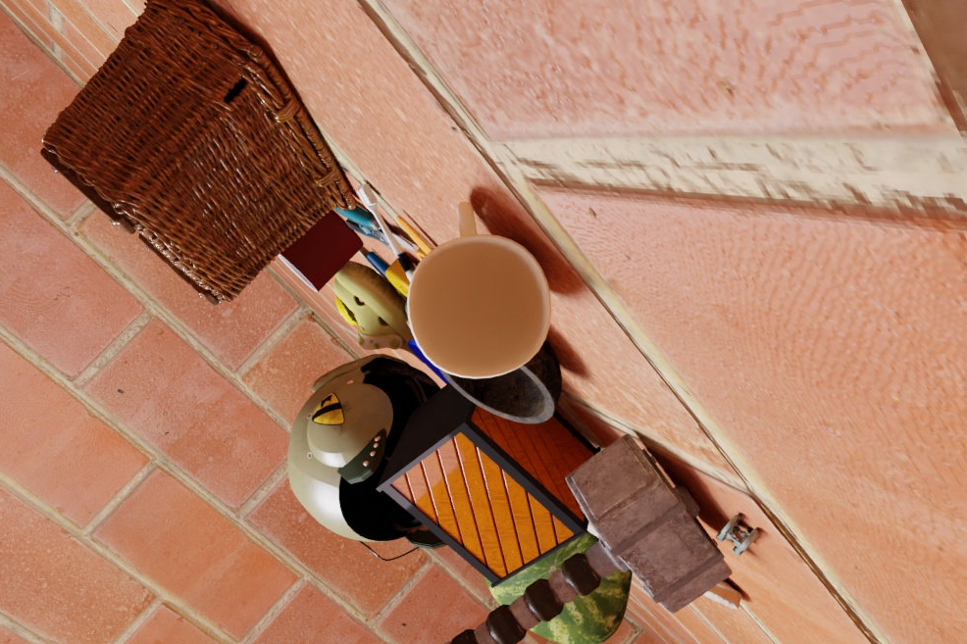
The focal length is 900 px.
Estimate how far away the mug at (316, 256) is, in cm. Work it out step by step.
Endpoints: (345, 222), (294, 273)
Physical span ~ 8.9 cm
Span in pixels = sqrt((345 - 294)**2 + (273 - 222)**2) = 72 px
Depth = focal length * physical span / span in pixels = 900 * 8.9 / 72 = 111.2 cm
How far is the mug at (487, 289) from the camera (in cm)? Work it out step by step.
Endpoints: (421, 259), (536, 354)
Physical span ~ 10.5 cm
Span in pixels = sqrt((536 - 421)**2 + (354 - 259)**2) = 149 px
Depth = focal length * physical span / span in pixels = 900 * 10.5 / 149 = 63.4 cm
